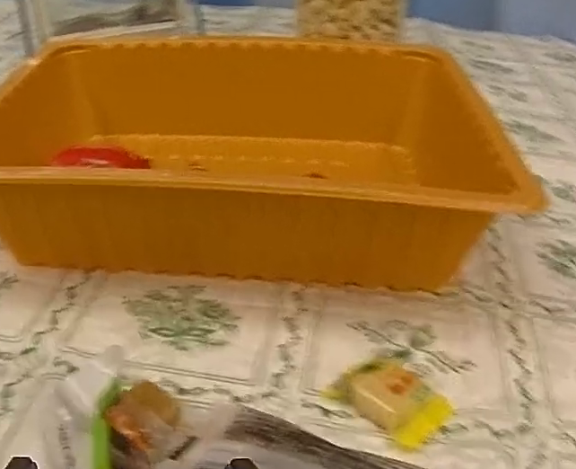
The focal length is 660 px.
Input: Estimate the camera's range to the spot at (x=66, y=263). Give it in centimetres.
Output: 30.6 centimetres
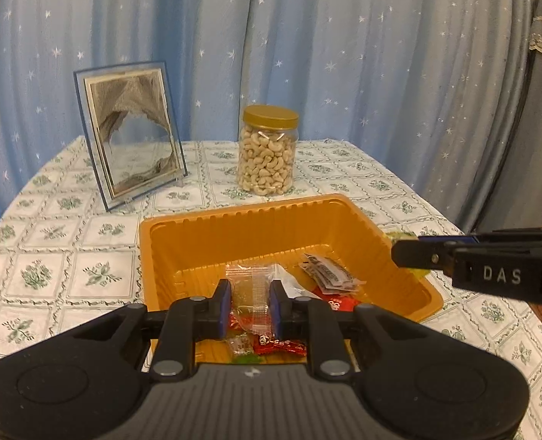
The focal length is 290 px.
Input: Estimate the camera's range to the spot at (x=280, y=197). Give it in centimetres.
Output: 48.9 centimetres
